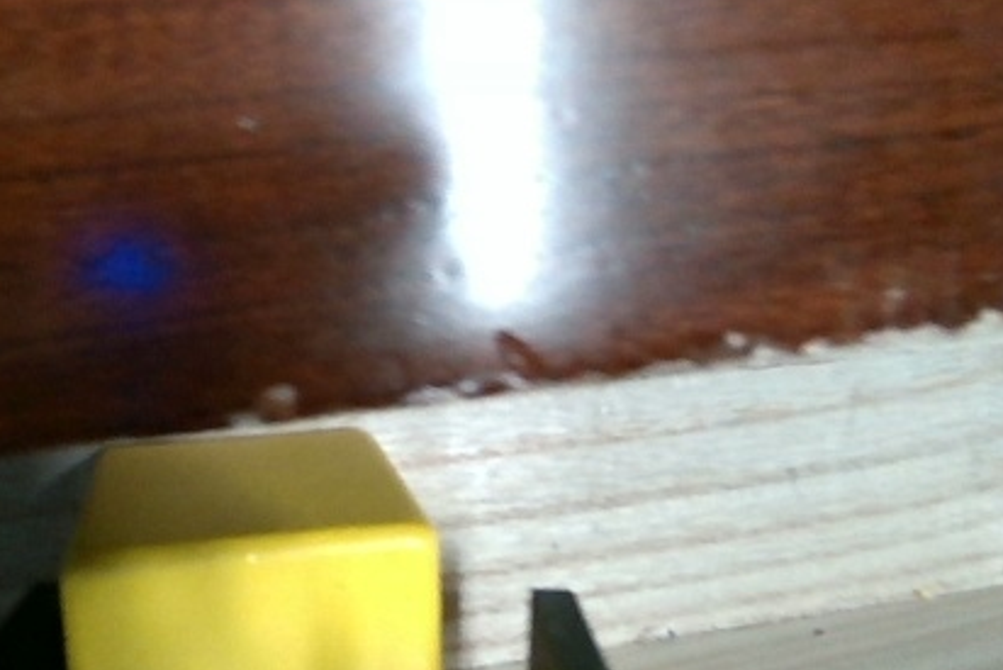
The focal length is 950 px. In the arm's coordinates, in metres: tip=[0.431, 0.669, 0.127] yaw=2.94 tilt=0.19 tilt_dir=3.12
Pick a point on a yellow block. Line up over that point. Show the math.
Yellow block: pixel (256, 668)
Where the gripper would land: (311, 627)
Gap right in the picture ≈ -0.012 m
Gap up in the picture ≈ 0.020 m (measured parallel to the ground, though from here the point appears below the landing spot)
Picture right, in the arm's axes = (cos(yaw), sin(yaw)) = (cos(2.94), sin(2.94)) = (-0.980, 0.200)
Picture up, in the arm's axes = (-sin(yaw), cos(yaw)) = (-0.200, -0.980)
Move = gap right × picture right + gap up × picture up = -0.012 × (-0.980, 0.200) + 0.020 × (-0.200, -0.980) = (0.008, -0.022) m
New position = tip + move = (0.431, 0.669) + (0.008, -0.022) = (0.439, 0.647) m
Length of the move = √(0.008² + (-0.022)²) = 0.023 m
Lined up to begin with (within 0.02 m)? 0.023 ≥ 0.02, so no
